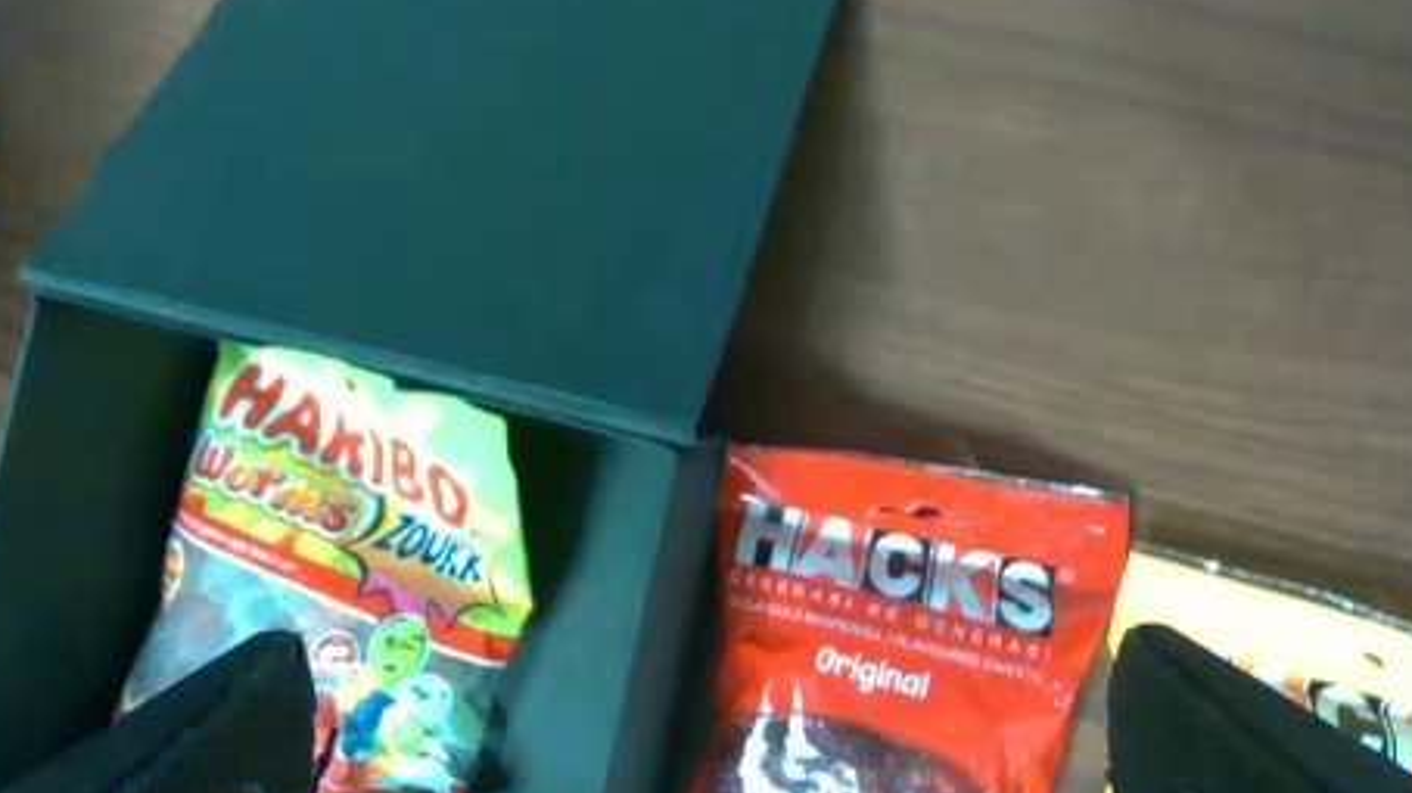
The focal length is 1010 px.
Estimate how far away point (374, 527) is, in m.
0.315
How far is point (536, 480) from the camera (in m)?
0.329
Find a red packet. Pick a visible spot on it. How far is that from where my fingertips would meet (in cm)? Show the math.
Where the fingertips would meet: at (694, 708), depth ≈ 9.5 cm
Red packet: at (915, 576), depth ≈ 28.0 cm
Forward = object depth − fingertip depth = 28.0 − 9.5 = 18.5 cm
Right of the fingertips ≈ 6.1 cm
Down from the fingertips ≈ 3.2 cm
Straight-line distance = √(forward² + right² + down²) = √(18.5² + 6.1² + 3.2²) = 19.7 cm
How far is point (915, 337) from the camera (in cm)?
30.7
